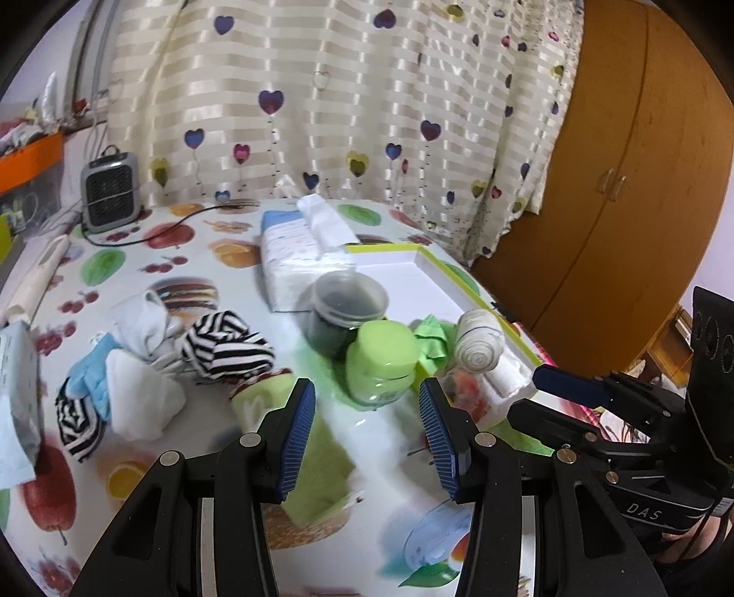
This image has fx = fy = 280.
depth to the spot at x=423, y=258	17.1 inches
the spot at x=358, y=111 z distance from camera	23.0 inches
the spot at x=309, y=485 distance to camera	5.9 inches
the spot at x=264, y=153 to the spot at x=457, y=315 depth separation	8.2 inches
